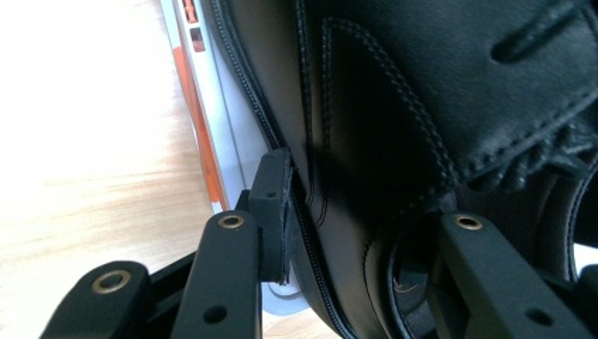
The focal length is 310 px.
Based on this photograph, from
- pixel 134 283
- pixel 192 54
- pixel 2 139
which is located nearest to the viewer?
pixel 134 283

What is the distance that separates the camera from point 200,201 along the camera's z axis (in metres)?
0.309

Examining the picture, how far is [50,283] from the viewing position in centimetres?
27.1

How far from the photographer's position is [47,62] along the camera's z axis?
0.246 m

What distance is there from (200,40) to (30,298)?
29.2 centimetres

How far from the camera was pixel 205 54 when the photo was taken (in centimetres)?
13.2

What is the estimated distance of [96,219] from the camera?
27.6 cm

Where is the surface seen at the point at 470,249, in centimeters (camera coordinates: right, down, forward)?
(3.7, 1.7, 6.5)

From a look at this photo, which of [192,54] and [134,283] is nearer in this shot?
[134,283]

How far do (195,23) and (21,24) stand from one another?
20.8 cm

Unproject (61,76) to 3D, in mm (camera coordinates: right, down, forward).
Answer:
(-197, -77, 251)

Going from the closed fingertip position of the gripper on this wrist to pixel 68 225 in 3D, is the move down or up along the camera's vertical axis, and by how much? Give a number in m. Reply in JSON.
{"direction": "down", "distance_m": 0.047}

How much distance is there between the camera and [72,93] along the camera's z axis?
0.255m

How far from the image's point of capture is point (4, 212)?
0.252 metres

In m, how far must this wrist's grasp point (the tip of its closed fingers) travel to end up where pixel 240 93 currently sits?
0.056

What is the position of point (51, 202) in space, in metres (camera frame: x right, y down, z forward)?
(-0.214, 0.028, 0.262)

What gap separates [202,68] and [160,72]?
0.562 feet

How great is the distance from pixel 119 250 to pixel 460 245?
30.7cm

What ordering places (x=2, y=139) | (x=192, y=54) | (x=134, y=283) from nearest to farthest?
(x=134, y=283) < (x=192, y=54) < (x=2, y=139)

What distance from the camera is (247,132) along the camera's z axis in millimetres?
143

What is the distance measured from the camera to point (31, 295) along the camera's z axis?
0.268 m

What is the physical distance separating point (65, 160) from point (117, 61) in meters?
0.096

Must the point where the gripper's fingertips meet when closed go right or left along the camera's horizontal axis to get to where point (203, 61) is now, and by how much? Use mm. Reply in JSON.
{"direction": "left", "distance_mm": 52}

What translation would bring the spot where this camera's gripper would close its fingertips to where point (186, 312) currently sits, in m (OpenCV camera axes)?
(-0.028, 0.022, -0.062)

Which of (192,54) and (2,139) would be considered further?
(2,139)
